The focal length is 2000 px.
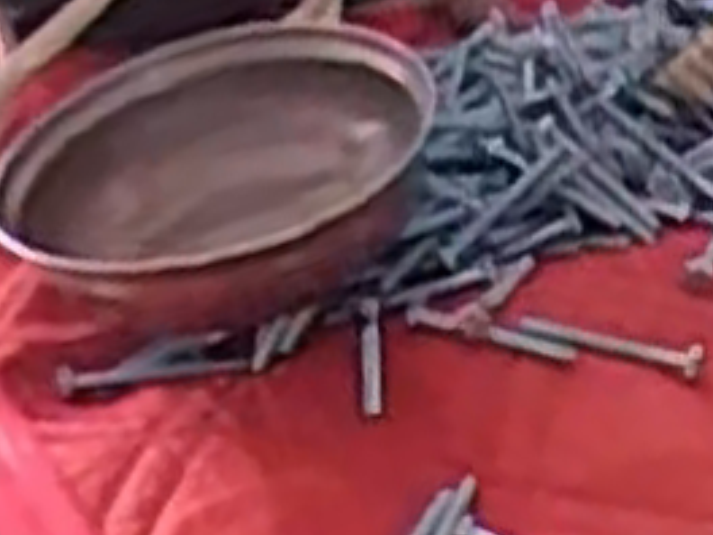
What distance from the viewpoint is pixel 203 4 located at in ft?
2.640

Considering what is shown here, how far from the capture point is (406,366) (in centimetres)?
62.9

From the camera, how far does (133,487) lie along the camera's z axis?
0.594m

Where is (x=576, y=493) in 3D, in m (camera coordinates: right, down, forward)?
(0.064, 0.066, 0.586)

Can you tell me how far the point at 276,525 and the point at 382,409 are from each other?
0.060m

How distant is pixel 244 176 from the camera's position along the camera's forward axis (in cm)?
67.7

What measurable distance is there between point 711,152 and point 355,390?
16.5cm

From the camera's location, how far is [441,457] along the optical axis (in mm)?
597

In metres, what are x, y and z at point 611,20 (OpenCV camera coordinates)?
(0.095, -0.092, 0.744)

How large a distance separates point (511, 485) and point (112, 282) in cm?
13.3

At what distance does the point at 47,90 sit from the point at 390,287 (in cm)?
12.9

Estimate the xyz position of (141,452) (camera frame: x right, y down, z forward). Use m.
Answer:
(-0.062, 0.054, 0.602)

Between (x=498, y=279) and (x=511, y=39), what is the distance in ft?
0.372

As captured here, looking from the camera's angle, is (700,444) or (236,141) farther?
(236,141)

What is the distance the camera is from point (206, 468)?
1.933ft

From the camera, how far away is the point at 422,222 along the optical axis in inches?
26.51

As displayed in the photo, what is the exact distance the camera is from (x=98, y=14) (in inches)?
29.87

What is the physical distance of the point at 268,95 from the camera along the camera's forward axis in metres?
0.670

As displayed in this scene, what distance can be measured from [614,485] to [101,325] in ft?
0.548
